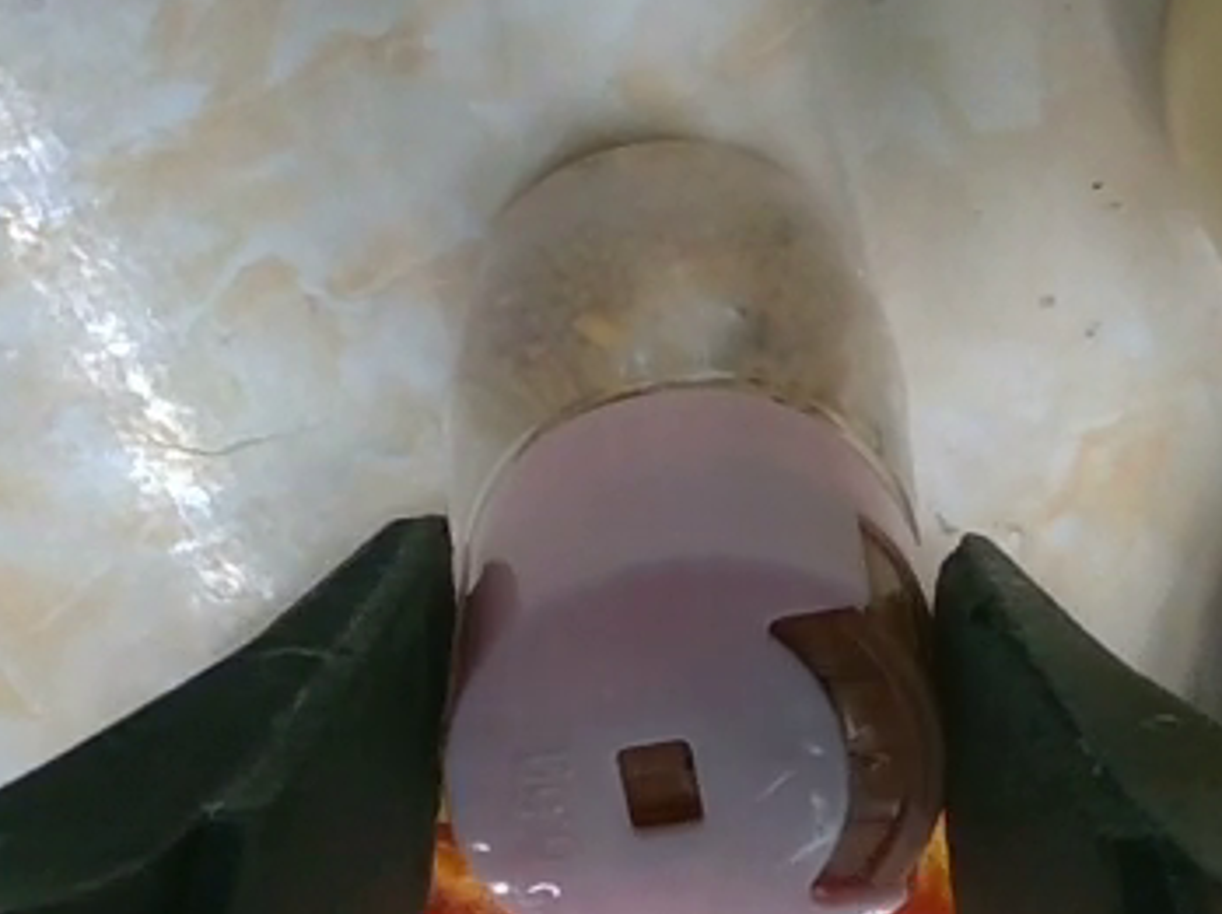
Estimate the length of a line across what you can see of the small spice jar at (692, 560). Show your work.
Real size ≈ 3.8 cm
Endpoints: (467, 560), (905, 560)
Size in the image = 905 - 467 = 438 px
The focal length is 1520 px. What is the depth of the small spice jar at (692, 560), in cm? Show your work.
Depth = focal length * real size / size in the image = 1520 * 3.8 / 438 = 13.2 cm
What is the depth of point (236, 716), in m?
0.10
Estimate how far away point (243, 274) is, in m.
0.22
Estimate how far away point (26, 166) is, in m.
0.22
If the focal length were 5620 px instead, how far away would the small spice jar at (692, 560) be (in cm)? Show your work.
Depth = focal length * real size / size in the image = 5620 * 3.8 / 438 = 48.8 cm
